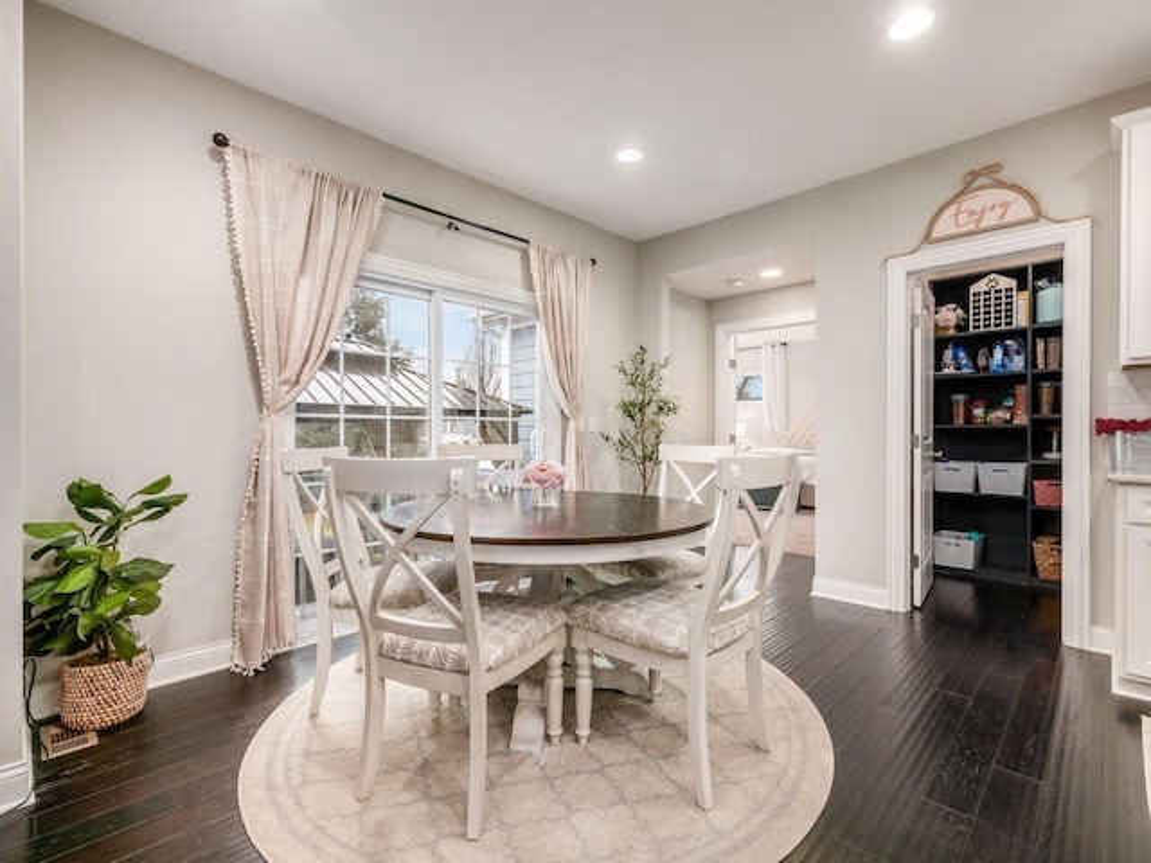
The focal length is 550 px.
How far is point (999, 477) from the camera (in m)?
4.262
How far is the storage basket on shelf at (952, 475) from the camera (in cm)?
447.3
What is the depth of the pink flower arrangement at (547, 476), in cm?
231.2
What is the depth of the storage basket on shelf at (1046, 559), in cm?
401.2
